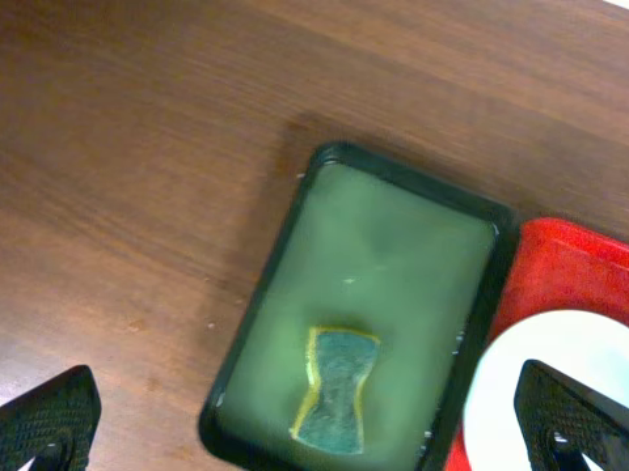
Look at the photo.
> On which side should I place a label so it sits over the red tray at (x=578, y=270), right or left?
right
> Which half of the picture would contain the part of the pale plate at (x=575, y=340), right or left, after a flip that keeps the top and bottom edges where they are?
left
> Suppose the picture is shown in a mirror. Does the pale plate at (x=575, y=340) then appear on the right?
no
